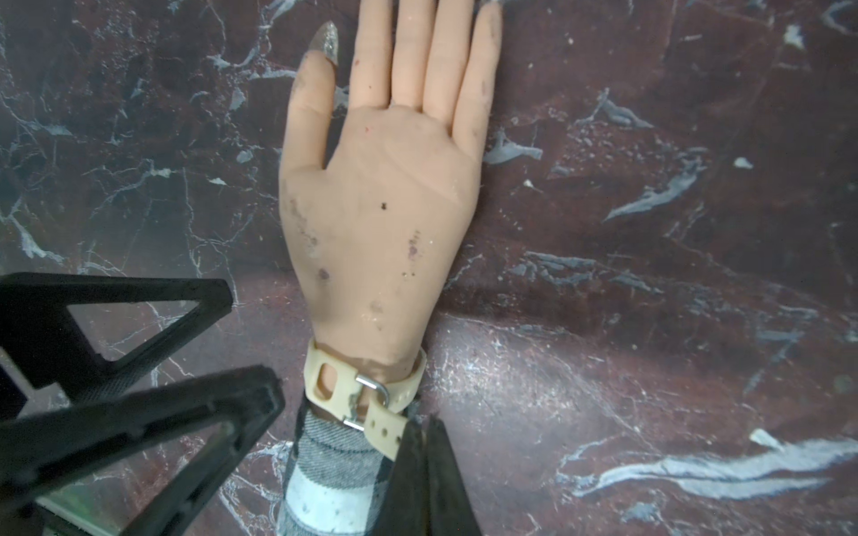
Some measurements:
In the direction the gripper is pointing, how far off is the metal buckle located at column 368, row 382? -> 2.5 cm.
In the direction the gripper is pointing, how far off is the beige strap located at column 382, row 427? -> 0.8 cm.
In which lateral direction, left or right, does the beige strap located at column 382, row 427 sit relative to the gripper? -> Left.
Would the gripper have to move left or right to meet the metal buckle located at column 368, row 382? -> Left.
